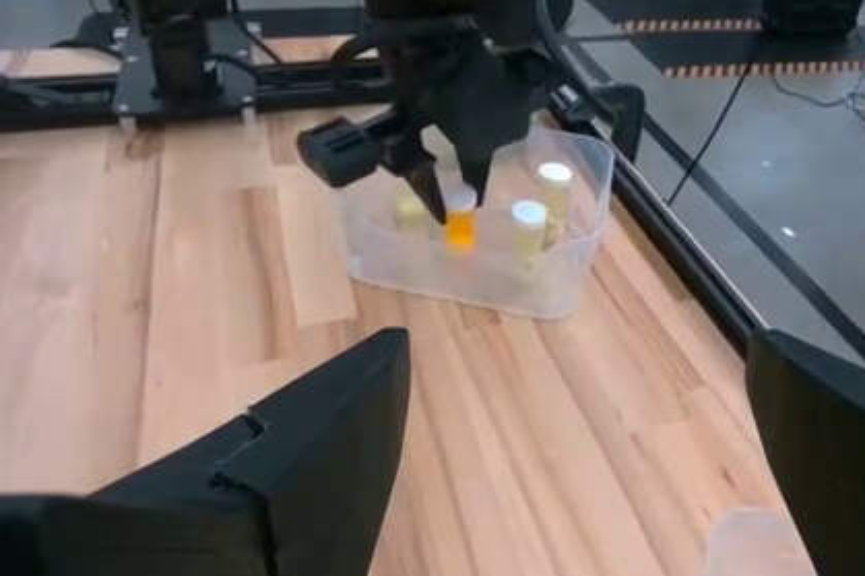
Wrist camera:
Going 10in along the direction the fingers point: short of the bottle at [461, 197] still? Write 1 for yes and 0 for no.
1
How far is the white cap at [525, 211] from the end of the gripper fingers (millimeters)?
Approx. 369mm
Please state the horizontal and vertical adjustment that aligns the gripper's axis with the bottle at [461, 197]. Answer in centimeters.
5.7cm to the left and 8.6cm down
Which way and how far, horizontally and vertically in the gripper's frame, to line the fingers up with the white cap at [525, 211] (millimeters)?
11mm to the left and 94mm down
